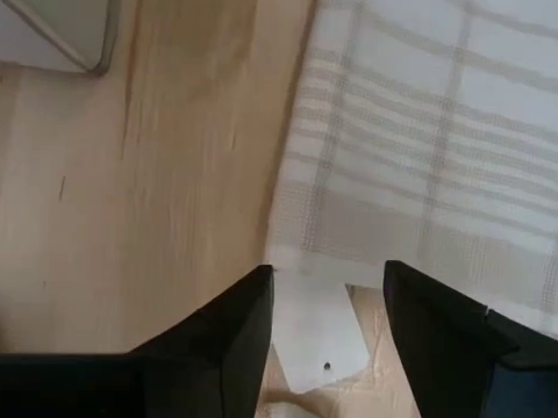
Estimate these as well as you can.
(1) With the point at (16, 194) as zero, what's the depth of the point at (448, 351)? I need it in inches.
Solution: -3.4 inches
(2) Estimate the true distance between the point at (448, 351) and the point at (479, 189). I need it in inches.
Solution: 4.4 inches
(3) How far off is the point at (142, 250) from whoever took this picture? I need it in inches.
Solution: 6.1 inches
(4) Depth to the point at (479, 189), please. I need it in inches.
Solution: 6.2 inches
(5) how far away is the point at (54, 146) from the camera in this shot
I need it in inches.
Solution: 6.1 inches
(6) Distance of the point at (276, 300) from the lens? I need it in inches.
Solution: 6.1 inches
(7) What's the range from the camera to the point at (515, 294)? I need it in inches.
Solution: 6.2 inches
